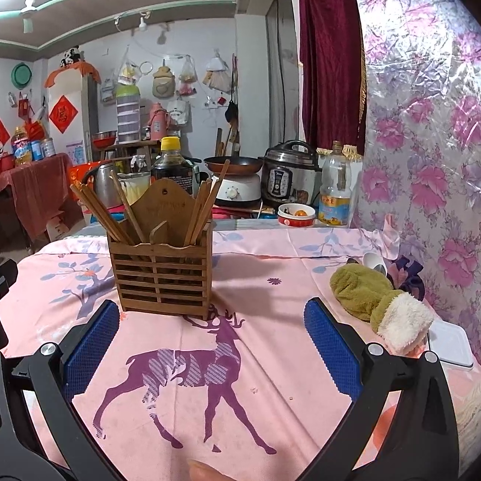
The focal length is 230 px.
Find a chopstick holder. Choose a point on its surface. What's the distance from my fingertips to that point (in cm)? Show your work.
Where the fingertips would meet: at (213, 299), depth ≈ 12.9 cm
Chopstick holder: at (163, 273), depth ≈ 31.1 cm
Forward = object depth − fingertip depth = 31.1 − 12.9 = 18.2 cm
Right of the fingertips ≈ -6.8 cm
Down from the fingertips ≈ 1.6 cm
Straight-line distance = √(forward² + right² + down²) = √(18.2² + (-6.8)² + 1.6²) = 19.5 cm
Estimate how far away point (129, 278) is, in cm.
32.7
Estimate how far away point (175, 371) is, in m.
0.231
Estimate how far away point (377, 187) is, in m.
0.528
